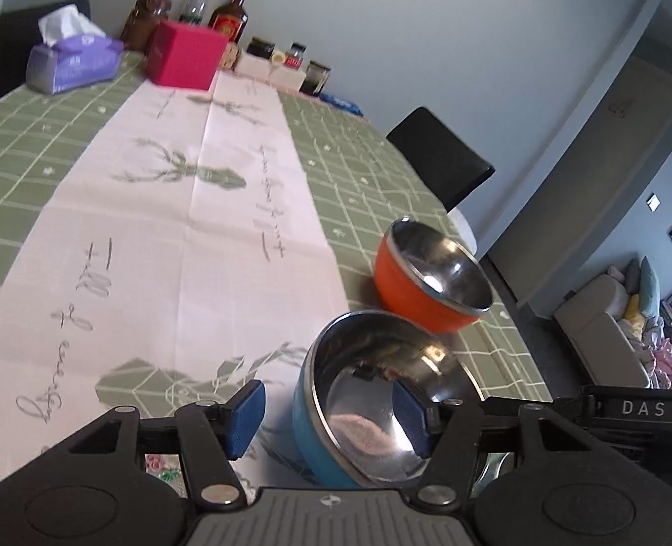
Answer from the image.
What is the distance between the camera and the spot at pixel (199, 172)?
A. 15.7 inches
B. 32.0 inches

A. 15.7 inches

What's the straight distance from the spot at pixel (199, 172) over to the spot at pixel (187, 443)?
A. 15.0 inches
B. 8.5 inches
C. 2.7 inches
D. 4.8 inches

A. 15.0 inches

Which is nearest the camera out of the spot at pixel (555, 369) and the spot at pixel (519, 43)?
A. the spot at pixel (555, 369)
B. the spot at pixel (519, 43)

B. the spot at pixel (519, 43)

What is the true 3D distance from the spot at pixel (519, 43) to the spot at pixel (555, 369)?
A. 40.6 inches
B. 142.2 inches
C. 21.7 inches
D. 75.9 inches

D. 75.9 inches

